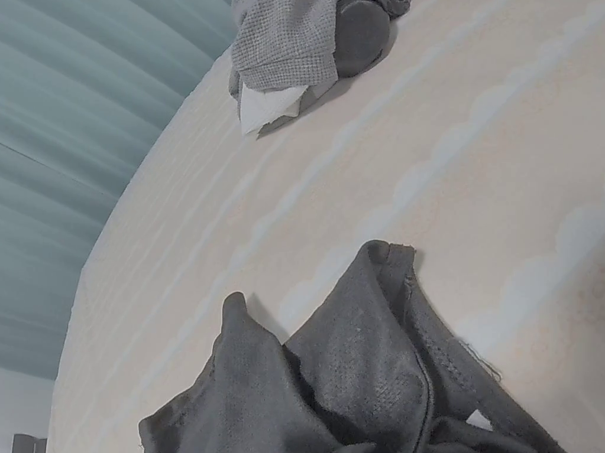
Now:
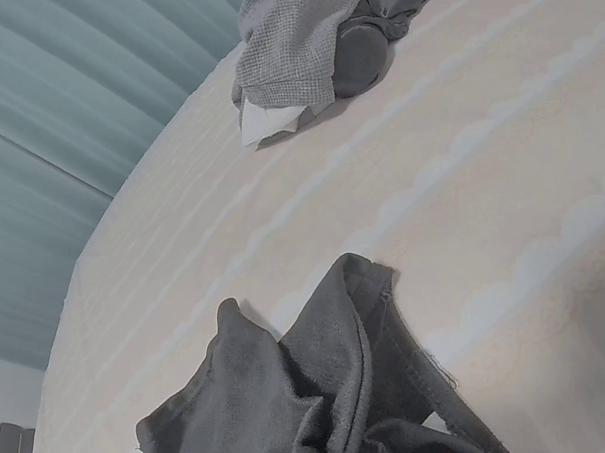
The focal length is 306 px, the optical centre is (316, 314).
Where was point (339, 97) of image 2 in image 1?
[341, 75]
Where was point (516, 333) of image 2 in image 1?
[566, 313]
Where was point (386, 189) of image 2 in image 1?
[401, 163]
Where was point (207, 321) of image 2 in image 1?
[212, 318]
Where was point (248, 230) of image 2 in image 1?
[251, 220]
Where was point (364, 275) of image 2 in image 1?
[383, 262]
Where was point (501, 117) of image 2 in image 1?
[521, 81]
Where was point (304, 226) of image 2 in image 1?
[312, 210]
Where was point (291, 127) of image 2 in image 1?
[292, 111]
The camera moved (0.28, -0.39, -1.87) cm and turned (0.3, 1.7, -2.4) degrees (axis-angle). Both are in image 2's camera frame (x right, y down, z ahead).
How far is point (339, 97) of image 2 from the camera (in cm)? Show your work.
Same point in image 1: (341, 75)
Lens distortion: too large to triangulate
Estimated depth ≈ 23.0 cm
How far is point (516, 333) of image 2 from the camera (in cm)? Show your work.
Same point in image 1: (566, 313)
Lens distortion: too large to triangulate
Estimated depth ≈ 10.4 cm
